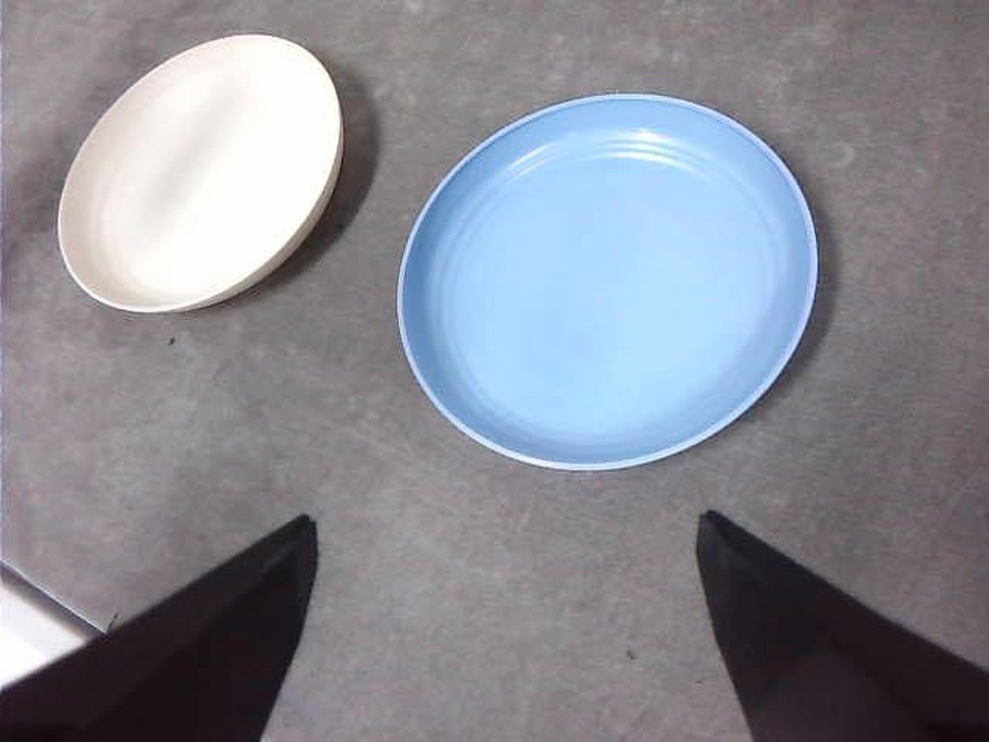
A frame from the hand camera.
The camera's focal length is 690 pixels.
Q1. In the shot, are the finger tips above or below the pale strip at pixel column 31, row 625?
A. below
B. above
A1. B.

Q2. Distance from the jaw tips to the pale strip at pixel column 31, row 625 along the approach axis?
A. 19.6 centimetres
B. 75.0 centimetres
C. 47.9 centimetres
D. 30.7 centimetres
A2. A.

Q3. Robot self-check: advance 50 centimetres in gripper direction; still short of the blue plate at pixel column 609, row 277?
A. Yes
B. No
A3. B.

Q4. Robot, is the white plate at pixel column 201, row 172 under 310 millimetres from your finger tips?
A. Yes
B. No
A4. B.

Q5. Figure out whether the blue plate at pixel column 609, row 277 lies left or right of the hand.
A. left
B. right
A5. B.

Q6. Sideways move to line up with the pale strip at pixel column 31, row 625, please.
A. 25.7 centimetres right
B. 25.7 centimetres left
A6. B.

